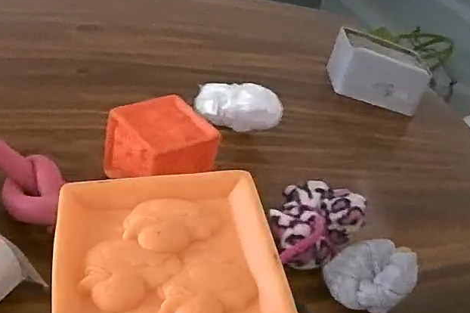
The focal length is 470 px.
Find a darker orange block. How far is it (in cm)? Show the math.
Location: (160, 135)
Endpoints: (105, 139), (219, 131)
Span in the image = √((219 - 105)² + (139 - 131)²) = 114 px
Physical span ≈ 7.5 cm
Distance from the camera = focal length × physical span / span in the image = 470 × 7.5 / 114 = 30.9 cm
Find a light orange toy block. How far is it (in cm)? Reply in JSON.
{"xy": [168, 285], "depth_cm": 10.3}
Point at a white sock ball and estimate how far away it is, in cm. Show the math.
Location: (240, 104)
Endpoints: (238, 83), (238, 131)
Span in the image = 131 - 83 = 48 px
Physical span ≈ 4.0 cm
Distance from the camera = focal length × physical span / span in the image = 470 × 4.0 / 48 = 39.2 cm
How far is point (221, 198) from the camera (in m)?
0.126
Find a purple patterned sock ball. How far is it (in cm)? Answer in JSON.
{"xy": [316, 221], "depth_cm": 27.8}
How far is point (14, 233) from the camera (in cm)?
26.9
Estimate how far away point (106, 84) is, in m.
0.424
